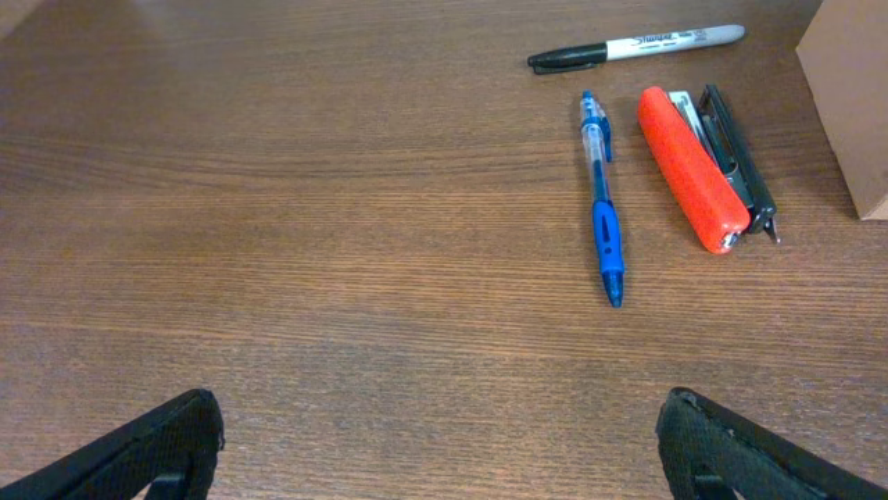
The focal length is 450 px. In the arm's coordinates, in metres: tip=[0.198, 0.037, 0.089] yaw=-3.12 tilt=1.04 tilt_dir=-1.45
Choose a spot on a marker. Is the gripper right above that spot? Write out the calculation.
Marker: at (575, 57)
Spot straight below the gripper: (482, 473)
Error right in the picture ≈ 0.070 m
Error up in the picture ≈ 0.246 m
Picture right, in the arm's axes = (cos(yaw), sin(yaw)) = (cos(-3.12), sin(-3.12)) = (-1.000, -0.022)
Picture up, in the arm's axes = (-sin(yaw), cos(yaw)) = (0.022, -1.000)
Move = error right × picture right + error up × picture up = 0.070 × (-1.000, -0.022) + 0.246 × (0.022, -1.000) = (-0.065, -0.248) m
New position = tip + move = (0.198, 0.037) + (-0.065, -0.248) = (0.133, -0.211) m
Length of the move = √((-0.065)² + (-0.248)²) = 0.256 m
Lined up (within 0.02 m)? 0.256 ≥ 0.02, so no
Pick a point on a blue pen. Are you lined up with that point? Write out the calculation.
Blue pen: at (597, 125)
Spot straight below the gripper: (482, 473)
Error right in the picture ≈ 0.073 m
Error up in the picture ≈ 0.179 m
Picture right, in the arm's axes = (cos(yaw), sin(yaw)) = (cos(-3.12), sin(-3.12)) = (-1.000, -0.022)
Picture up, in the arm's axes = (-sin(yaw), cos(yaw)) = (0.022, -1.000)
Move = error right × picture right + error up × picture up = 0.073 × (-1.000, -0.022) + 0.179 × (0.022, -1.000) = (-0.069, -0.181) m
New position = tip + move = (0.198, 0.037) + (-0.069, -0.181) = (0.129, -0.144) m
Length of the move = √((-0.069)² + (-0.181)²) = 0.194 m
Lined up (within 0.02 m)? 0.194 ≥ 0.02, so no
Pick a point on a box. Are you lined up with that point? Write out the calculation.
Box: at (842, 46)
Spot straight below the gripper: (482, 473)
Error right in the picture ≈ 0.199 m
Error up in the picture ≈ 0.197 m
Picture right, in the arm's axes = (cos(yaw), sin(yaw)) = (cos(-3.12), sin(-3.12)) = (-1.000, -0.022)
Picture up, in the arm's axes = (-sin(yaw), cos(yaw)) = (0.022, -1.000)
Move = error right × picture right + error up × picture up = 0.199 × (-1.000, -0.022) + 0.197 × (0.022, -1.000) = (-0.195, -0.201) m
New position = tip + move = (0.198, 0.037) + (-0.195, -0.201) = (0.003, -0.164) m
Length of the move = √((-0.195)² + (-0.201)²) = 0.280 m
Lined up (within 0.02 m)? 0.280 ≥ 0.02, so no
